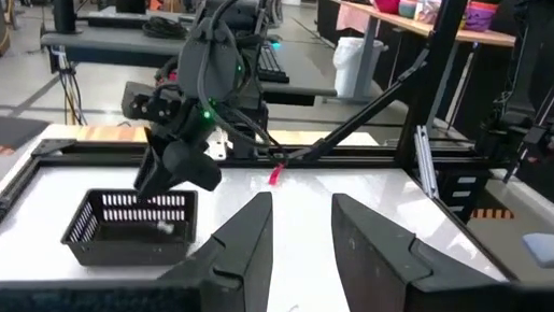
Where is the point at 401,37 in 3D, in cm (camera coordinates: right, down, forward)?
(111.2, -106.1, 308.5)

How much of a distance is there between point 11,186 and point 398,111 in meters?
3.364

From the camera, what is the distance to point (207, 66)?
13.08 inches

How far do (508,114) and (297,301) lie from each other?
645 millimetres

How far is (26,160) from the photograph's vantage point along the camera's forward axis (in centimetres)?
59.6

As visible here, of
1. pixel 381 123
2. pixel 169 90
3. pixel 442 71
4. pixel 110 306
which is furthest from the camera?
pixel 381 123

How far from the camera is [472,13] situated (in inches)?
84.12

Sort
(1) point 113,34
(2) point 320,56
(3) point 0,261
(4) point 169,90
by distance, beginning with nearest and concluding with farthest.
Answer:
(4) point 169,90 → (3) point 0,261 → (1) point 113,34 → (2) point 320,56

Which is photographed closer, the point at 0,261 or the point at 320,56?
the point at 0,261

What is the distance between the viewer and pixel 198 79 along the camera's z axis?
329 mm

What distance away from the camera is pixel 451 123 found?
2878 mm

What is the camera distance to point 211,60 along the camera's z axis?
1.091 feet

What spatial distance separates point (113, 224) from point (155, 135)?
18.0 centimetres

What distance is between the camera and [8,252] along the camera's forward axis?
1.453 feet

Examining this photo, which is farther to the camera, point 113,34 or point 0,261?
point 113,34

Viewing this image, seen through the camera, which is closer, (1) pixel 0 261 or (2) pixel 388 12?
(1) pixel 0 261

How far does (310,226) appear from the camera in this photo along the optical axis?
1.848ft

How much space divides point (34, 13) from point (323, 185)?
580.4 centimetres

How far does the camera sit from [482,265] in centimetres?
53.6

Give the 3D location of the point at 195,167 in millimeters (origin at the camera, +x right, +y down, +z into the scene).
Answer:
(-85, 12, 361)

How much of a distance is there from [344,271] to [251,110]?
1.768 feet

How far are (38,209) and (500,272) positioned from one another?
2.306 ft

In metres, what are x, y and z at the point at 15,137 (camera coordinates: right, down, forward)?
(-1.747, -0.126, 2.276)
